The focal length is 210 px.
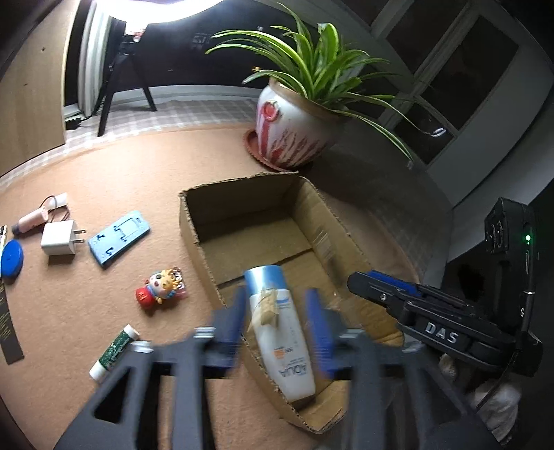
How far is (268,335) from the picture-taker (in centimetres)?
18.3

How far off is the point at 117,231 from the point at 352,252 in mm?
286

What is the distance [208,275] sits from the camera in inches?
6.50

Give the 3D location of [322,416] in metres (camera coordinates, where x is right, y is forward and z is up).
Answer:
(0.041, 0.143, -0.168)

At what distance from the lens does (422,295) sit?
0.162 metres

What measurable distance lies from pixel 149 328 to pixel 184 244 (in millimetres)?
105

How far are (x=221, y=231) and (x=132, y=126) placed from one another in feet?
0.999

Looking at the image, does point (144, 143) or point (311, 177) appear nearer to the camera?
point (144, 143)

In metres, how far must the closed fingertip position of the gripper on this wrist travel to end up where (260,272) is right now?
0.091

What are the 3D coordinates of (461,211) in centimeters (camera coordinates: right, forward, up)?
(103.6, 86.9, 14.1)

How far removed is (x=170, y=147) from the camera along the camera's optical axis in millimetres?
307

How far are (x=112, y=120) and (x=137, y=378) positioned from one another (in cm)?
47.8

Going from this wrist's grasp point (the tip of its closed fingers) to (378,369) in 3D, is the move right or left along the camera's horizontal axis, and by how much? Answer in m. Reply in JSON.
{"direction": "right", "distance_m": 0.034}

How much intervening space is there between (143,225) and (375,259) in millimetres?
370

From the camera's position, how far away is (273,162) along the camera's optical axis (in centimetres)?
37.5

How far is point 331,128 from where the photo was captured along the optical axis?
0.981ft

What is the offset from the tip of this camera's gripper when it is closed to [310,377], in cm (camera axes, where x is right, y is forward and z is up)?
(3.1, 4.1, -10.1)

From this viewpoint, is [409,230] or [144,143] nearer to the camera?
[144,143]

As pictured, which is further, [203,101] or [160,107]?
[203,101]

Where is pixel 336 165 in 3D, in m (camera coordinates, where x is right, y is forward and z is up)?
(0.145, 0.498, 0.176)

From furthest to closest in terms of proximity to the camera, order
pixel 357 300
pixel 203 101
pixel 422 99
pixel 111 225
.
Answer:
pixel 422 99 → pixel 203 101 → pixel 357 300 → pixel 111 225

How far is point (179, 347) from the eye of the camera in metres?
0.067

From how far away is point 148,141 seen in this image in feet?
0.970

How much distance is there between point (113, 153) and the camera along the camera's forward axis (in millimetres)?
251

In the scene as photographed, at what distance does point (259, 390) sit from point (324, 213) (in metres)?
0.226

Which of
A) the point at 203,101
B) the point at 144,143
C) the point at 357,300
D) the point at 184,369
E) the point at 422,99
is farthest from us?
the point at 422,99

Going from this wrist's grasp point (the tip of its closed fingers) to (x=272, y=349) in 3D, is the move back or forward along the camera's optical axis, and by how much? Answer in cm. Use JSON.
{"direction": "forward", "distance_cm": 4.6}
